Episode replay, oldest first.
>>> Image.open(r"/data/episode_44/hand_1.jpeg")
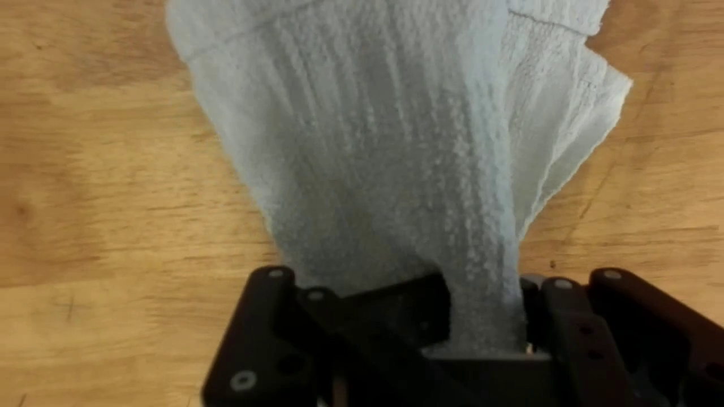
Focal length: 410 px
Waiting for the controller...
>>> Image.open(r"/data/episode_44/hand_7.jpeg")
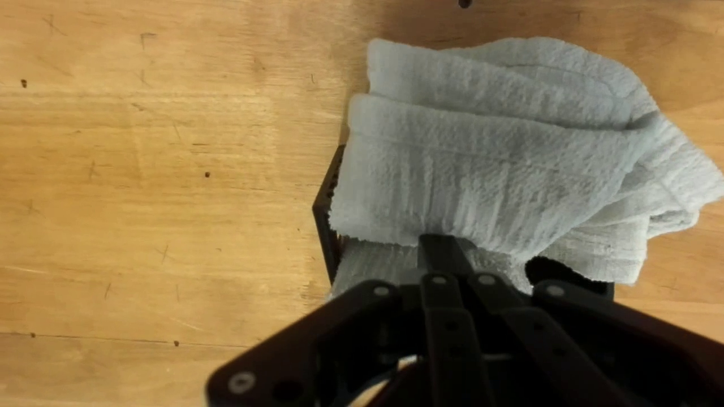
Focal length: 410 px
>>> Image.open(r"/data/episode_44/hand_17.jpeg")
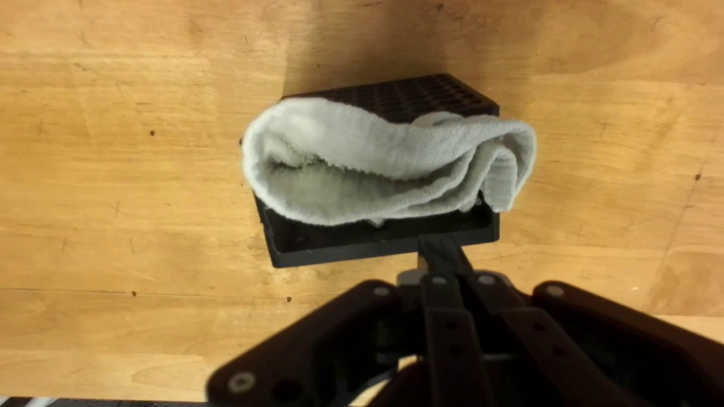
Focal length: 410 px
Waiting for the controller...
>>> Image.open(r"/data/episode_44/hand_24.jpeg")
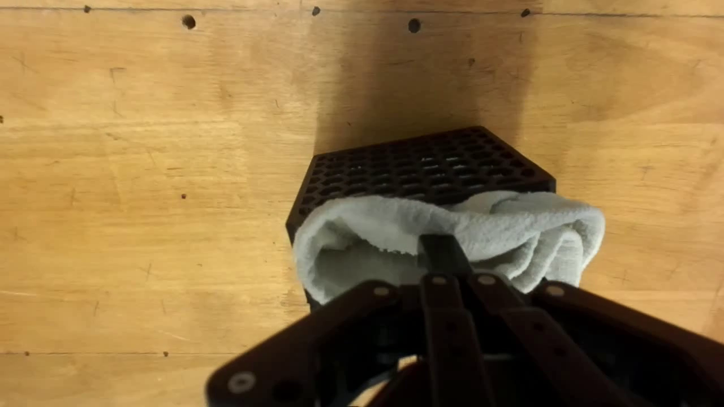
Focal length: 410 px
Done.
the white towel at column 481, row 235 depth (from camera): 16.4 centimeters
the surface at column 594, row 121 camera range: 32.3 centimeters
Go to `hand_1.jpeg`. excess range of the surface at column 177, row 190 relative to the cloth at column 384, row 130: 2.7 centimeters
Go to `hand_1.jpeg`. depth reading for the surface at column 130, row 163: 16.3 centimeters
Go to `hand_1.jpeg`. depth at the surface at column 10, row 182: 15.9 centimeters
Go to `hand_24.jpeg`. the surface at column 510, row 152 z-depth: 24.8 centimeters
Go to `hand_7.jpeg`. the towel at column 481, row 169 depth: 15.7 centimeters
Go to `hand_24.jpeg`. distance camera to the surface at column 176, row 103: 31.7 centimeters
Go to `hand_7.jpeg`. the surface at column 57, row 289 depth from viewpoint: 37.1 centimeters
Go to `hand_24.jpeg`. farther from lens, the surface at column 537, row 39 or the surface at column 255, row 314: The surface at column 255, row 314
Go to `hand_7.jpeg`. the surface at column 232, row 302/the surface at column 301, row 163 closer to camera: The surface at column 301, row 163
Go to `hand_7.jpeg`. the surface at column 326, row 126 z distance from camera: 31.1 centimeters
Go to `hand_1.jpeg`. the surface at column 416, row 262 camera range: 15.0 centimeters
